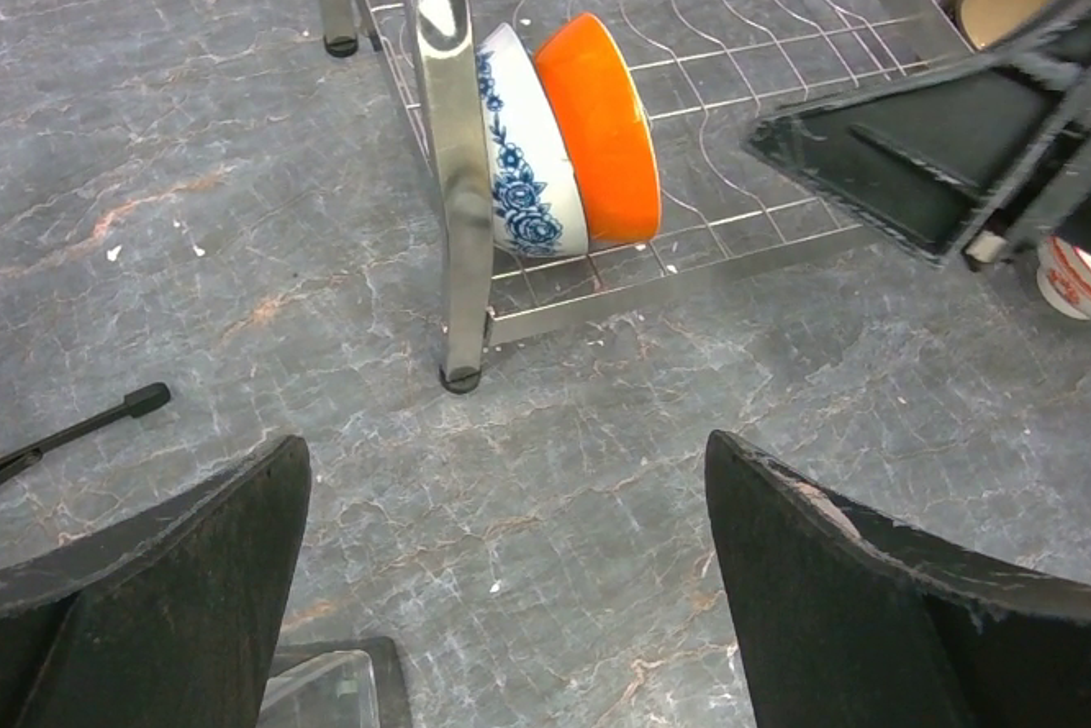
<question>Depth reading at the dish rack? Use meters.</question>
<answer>about 0.537 m</answer>
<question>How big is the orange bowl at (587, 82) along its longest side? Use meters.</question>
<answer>about 0.107 m</answer>
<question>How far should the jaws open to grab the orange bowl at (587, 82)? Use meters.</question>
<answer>about 0.037 m</answer>
